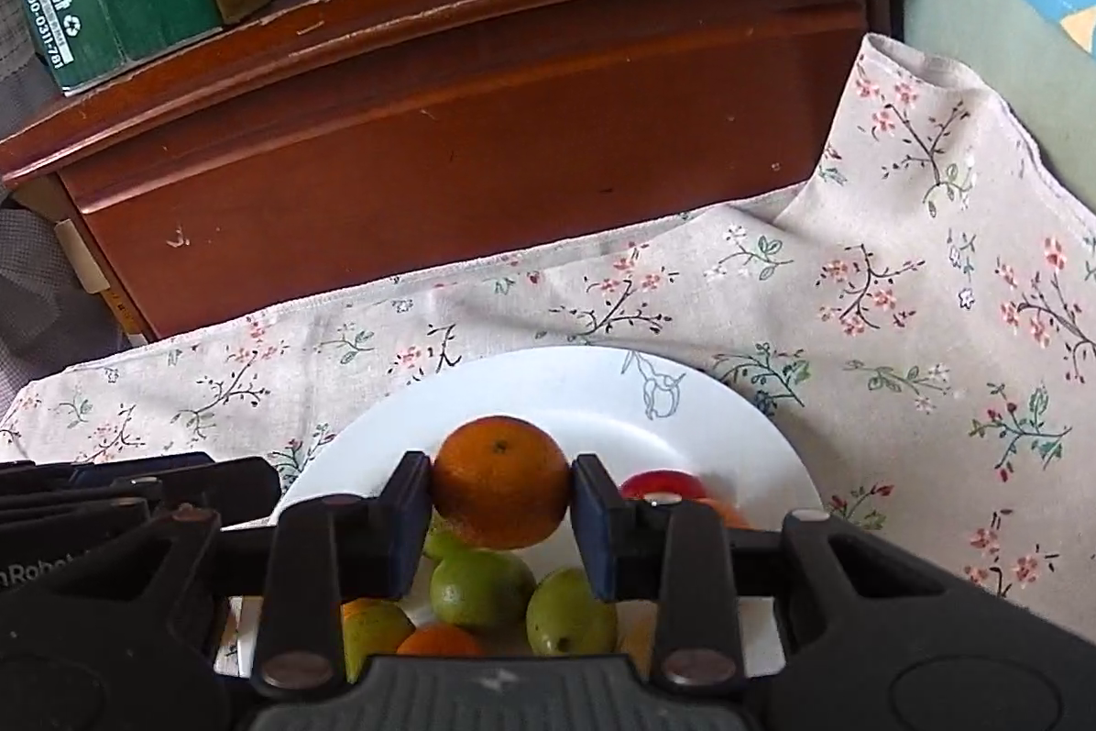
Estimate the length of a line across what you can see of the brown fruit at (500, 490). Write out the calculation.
Real size ≈ 2.8 cm
Edges: (500, 416), (500, 548)
Size in the image = 548 − 416 = 132 px
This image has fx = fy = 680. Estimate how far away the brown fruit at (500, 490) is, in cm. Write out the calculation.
Distance = focal length × real size ÷ size in the image = 680 × 2.8 ÷ 132 = 14.4 cm
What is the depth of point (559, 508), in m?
0.14
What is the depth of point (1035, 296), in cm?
18.5
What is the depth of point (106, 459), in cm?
33.4
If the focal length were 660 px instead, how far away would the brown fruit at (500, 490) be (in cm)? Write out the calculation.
Distance = focal length × real size ÷ size in the image = 660 × 2.8 ÷ 132 = 14.0 cm
